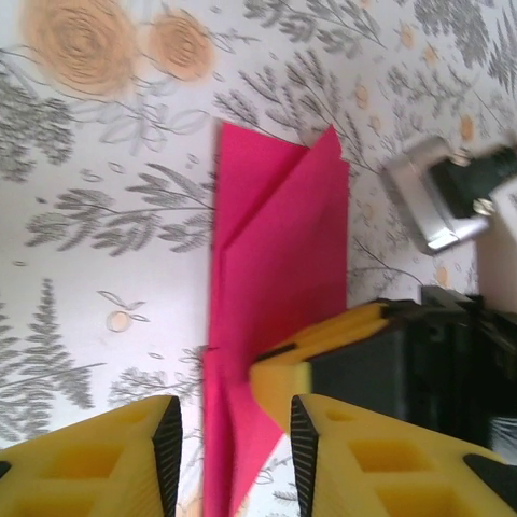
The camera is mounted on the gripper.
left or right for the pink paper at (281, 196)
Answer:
right
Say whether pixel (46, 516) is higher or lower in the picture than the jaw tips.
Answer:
lower
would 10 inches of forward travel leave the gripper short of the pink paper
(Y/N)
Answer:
N
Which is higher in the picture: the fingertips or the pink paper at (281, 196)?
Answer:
the pink paper at (281, 196)
